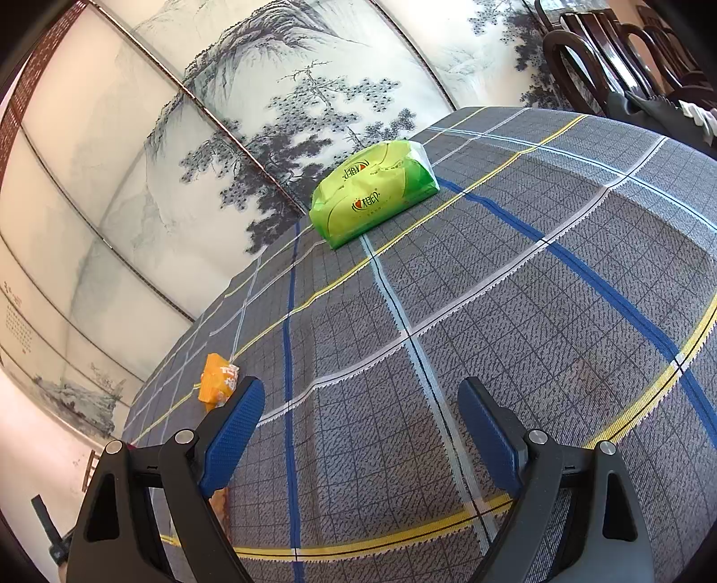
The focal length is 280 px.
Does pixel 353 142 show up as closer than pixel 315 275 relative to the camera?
No

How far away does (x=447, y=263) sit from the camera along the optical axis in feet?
0.60

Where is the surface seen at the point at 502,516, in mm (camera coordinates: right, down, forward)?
(54, 81, 71)

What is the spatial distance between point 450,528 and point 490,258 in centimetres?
15.2

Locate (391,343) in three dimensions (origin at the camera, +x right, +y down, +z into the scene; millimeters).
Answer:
(20, 25, 170)

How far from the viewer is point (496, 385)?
0.11 m

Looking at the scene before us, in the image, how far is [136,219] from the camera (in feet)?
1.78

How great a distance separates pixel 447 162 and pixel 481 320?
0.780 ft

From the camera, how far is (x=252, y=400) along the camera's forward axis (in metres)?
0.10

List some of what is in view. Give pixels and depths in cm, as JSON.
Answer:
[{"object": "plaid tablecloth", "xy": [538, 314], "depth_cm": 11.8}, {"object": "green tissue pack", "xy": [374, 191], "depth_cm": 25.5}, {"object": "orange snack packet", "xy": [218, 379], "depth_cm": 23.8}]

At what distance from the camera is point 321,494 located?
12.1 cm

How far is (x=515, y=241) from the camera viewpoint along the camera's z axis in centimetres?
15.6

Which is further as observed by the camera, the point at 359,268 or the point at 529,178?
the point at 359,268

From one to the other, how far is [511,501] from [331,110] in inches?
27.54

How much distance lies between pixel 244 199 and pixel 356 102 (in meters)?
0.36

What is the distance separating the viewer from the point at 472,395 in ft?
0.30

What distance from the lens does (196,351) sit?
0.43 meters

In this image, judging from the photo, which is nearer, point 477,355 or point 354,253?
point 477,355
